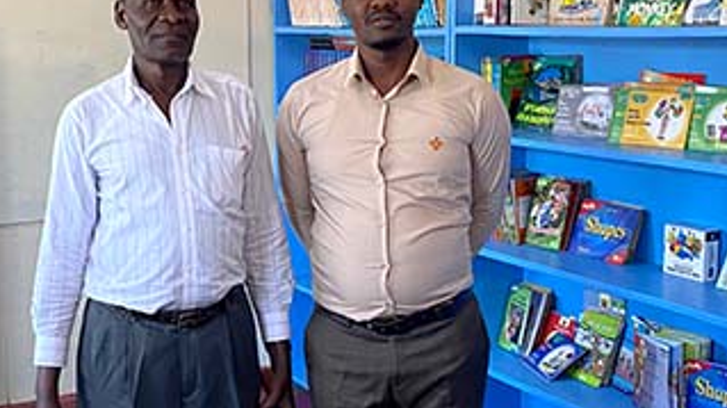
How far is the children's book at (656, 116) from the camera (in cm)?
327.5
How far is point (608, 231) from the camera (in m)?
3.496
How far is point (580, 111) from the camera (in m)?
3.533
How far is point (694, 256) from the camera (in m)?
3.242
